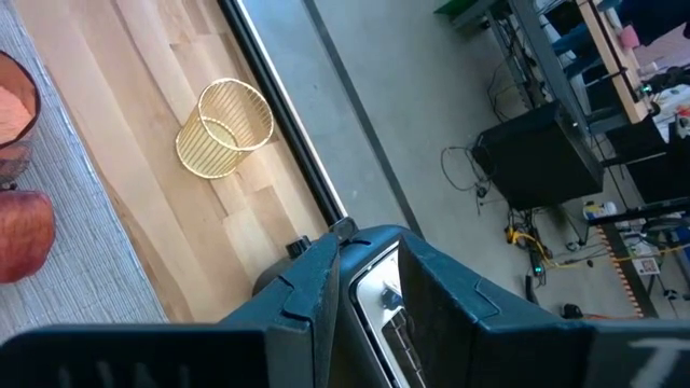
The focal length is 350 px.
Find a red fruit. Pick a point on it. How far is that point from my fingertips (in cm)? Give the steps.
Where the fingertips would meet: at (377, 252), depth ≈ 10.9 cm
Red fruit: at (27, 220), depth ≈ 27.4 cm
Forward = object depth − fingertip depth = 27.4 − 10.9 = 16.5 cm
Right of the fingertips ≈ -25.9 cm
Down from the fingertips ≈ 0.3 cm
Straight-line distance = √(forward² + right² + down²) = √(16.5² + (-25.9)² + 0.3²) = 30.7 cm
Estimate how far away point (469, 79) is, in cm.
264.2
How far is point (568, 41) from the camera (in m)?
2.284
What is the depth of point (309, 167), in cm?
50.5
